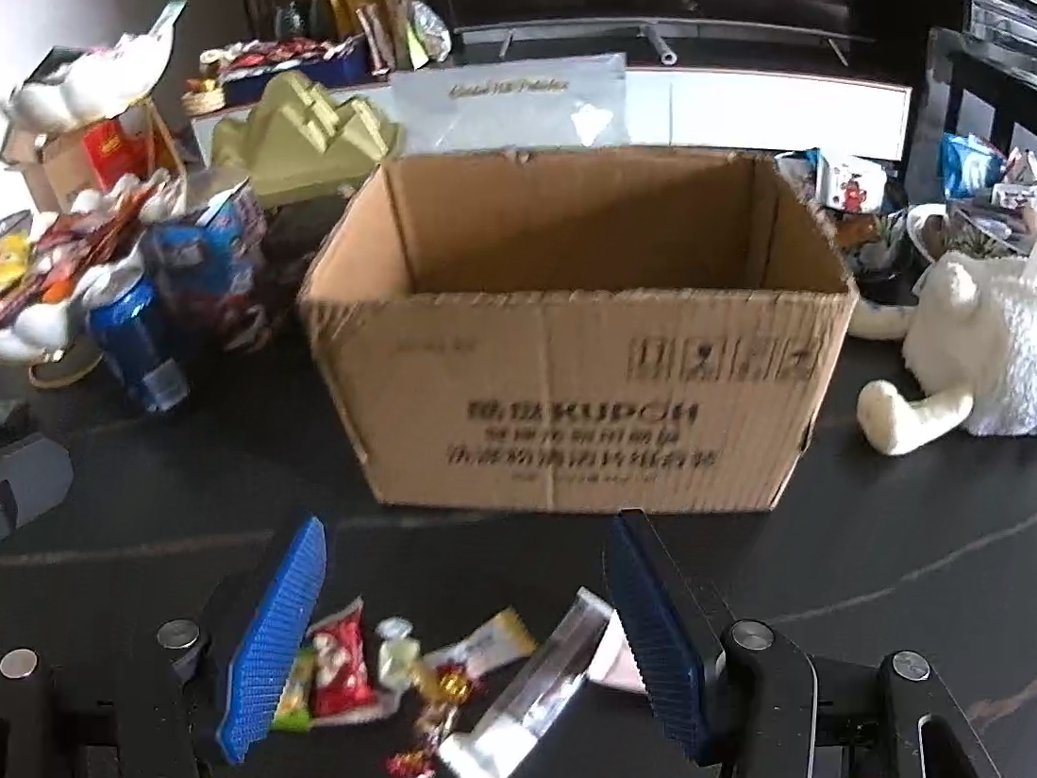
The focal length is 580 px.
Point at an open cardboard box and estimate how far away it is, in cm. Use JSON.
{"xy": [578, 375], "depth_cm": 23.7}
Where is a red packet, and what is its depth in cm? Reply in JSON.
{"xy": [342, 668], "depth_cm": 24.3}
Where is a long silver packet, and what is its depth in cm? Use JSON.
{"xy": [531, 696], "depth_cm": 22.6}
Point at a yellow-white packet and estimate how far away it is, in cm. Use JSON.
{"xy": [489, 644], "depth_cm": 25.4}
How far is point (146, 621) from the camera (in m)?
0.286
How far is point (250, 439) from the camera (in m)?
0.394
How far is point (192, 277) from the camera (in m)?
0.415
